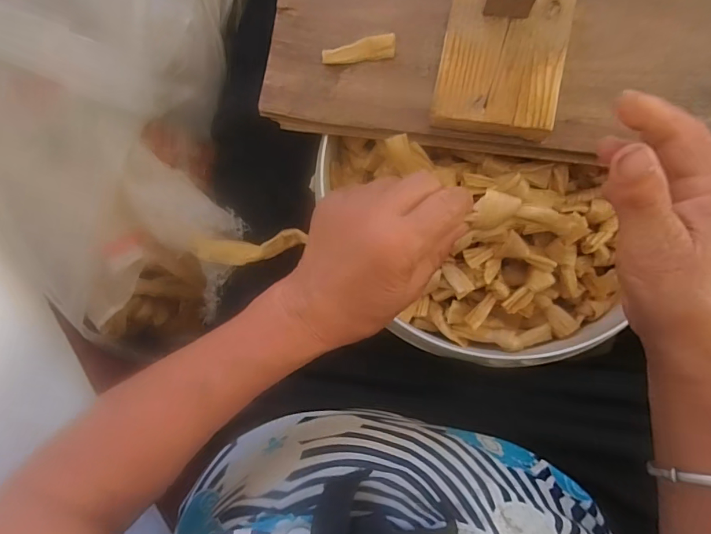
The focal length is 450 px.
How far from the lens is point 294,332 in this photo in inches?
10.46

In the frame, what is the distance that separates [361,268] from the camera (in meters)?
0.25

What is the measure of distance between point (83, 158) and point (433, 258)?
350 millimetres

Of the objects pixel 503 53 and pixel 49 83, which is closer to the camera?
pixel 503 53

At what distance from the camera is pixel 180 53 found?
0.41 meters

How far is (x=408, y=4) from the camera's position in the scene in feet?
1.23

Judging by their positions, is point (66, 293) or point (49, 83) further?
point (66, 293)

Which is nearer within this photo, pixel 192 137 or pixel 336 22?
pixel 336 22

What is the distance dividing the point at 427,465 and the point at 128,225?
1.118 ft

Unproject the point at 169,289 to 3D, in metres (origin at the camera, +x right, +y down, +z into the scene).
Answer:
(-0.239, 0.029, 0.574)

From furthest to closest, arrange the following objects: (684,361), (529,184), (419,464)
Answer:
1. (529,184)
2. (419,464)
3. (684,361)

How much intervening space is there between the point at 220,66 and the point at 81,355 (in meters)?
0.37

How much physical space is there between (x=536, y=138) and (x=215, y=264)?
0.31 metres

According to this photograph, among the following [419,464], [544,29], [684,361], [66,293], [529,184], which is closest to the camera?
[684,361]

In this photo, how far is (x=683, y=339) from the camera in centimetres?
23.4

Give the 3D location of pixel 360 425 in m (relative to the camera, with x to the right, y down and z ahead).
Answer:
(0.003, 0.109, 0.311)

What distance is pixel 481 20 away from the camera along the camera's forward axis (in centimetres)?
34.6

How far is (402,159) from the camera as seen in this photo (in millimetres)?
363

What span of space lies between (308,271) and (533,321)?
8.98 inches

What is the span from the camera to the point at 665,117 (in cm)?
24.5

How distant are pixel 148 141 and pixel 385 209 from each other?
1.163 feet

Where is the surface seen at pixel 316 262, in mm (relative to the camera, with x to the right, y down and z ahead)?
(-24, -3, 271)

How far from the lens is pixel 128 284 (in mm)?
476
